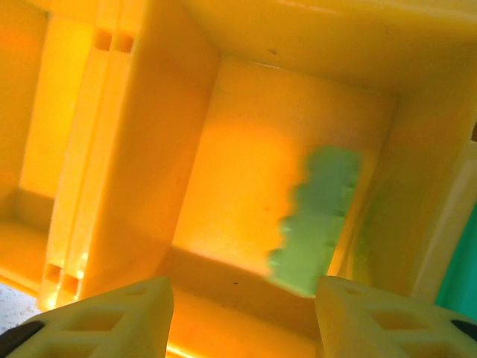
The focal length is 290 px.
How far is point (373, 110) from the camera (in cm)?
15.0
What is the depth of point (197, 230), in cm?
17.6
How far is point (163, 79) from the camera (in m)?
0.117
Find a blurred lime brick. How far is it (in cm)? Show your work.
Pixel: (317, 219)
Edge pixels: (290, 288), (338, 149)
Size in the image = √((338 − 290)² + (288 − 149)²) = 147 px
Actual size ≈ 8.1 cm
Depth = focal length × actual size / size in the image = 290 × 8.1 / 147 = 16.0 cm
